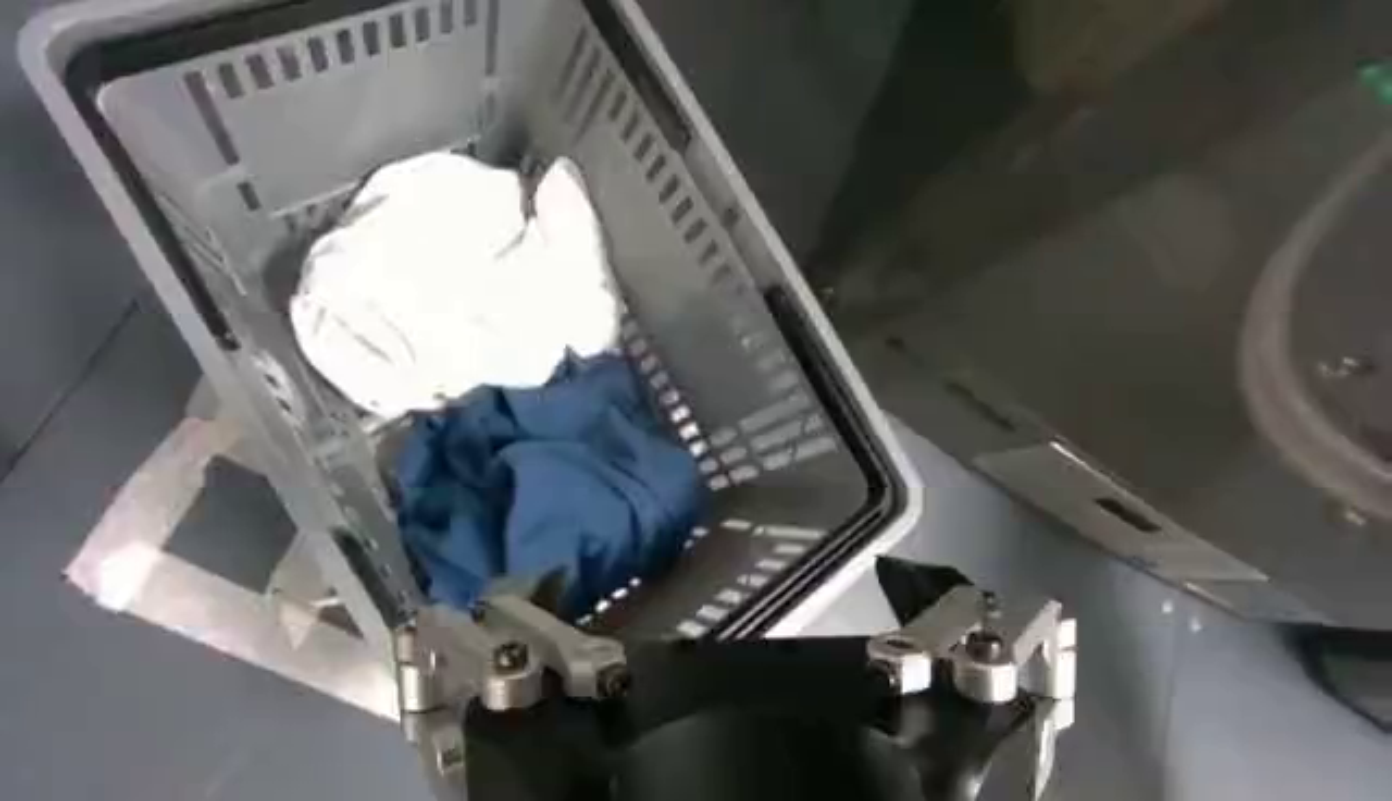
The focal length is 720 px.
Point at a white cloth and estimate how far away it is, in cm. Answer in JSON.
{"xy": [451, 292], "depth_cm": 50.9}
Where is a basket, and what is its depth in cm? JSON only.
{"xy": [229, 107], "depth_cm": 41.6}
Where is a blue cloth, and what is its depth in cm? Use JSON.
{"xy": [549, 479], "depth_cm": 46.1}
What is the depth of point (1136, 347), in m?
0.480
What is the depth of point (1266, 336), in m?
0.423
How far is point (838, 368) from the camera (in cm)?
43.3
